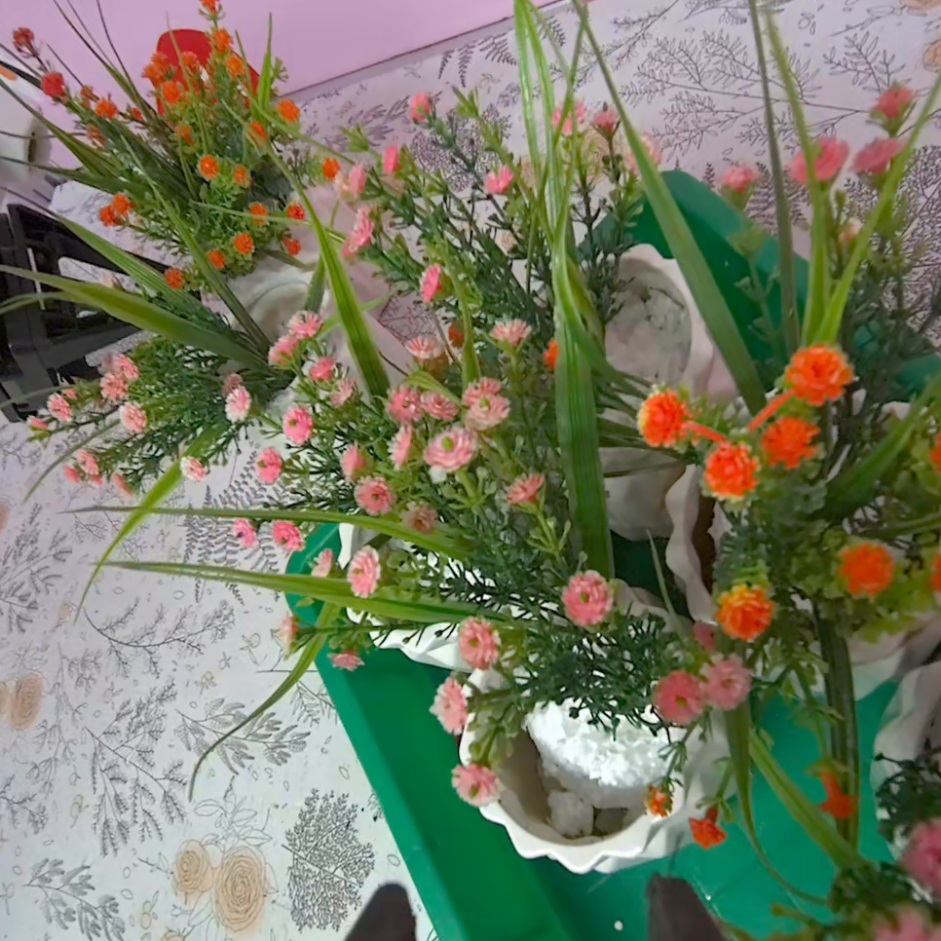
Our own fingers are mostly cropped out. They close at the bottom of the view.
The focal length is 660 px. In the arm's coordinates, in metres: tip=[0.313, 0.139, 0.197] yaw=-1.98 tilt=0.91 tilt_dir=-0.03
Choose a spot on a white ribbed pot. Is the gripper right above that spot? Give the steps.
White ribbed pot: pixel (631, 838)
Going straight down, the gripper lands at: (734, 860)
Offset right in the picture ≈ -0.015 m
Offset up in the picture ≈ 0.009 m
Picture right, in the arm's axes = (cos(yaw), sin(yaw)) = (cos(-1.98), sin(-1.98)) = (-0.398, -0.917)
Picture up, in the arm's axes = (-sin(yaw), cos(yaw)) = (0.917, -0.398)
Move = offset right × picture right + offset up × picture up = -0.015 × (-0.398, -0.917) + 0.009 × (0.917, -0.398) = (0.014, 0.010) m
Target = tip + move = (0.313, 0.139) + (0.014, 0.010) = (0.327, 0.149) m
Length of the move = √(0.014² + 0.010²) = 0.017 m
Lined up (within 0.02 m)? 0.017 < 0.02, so yes
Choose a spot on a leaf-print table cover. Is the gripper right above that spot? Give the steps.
Leaf-print table cover: pixel (73, 935)
Going straight down, the gripper lands at: (734, 860)
Offset right in the picture ≈ -0.401 m
Offset up in the picture ≈ -0.053 m
Picture right, in the arm's axes = (cos(yaw), sin(yaw)) = (cos(-1.98), sin(-1.98)) = (-0.398, -0.917)
Picture up, in the arm's axes = (-sin(yaw), cos(yaw)) = (0.917, -0.398)
Move = offset right × picture right + offset up × picture up = -0.401 × (-0.398, -0.917) + (-0.053) × (0.917, -0.398) = (0.111, 0.389) m
Target = tip + move = (0.313, 0.139) + (0.111, 0.389) = (0.424, 0.528) m
Length of the move = √(0.111² + 0.389²) = 0.405 m
Lined up (within 0.02 m)? 0.405 ≥ 0.02, so no
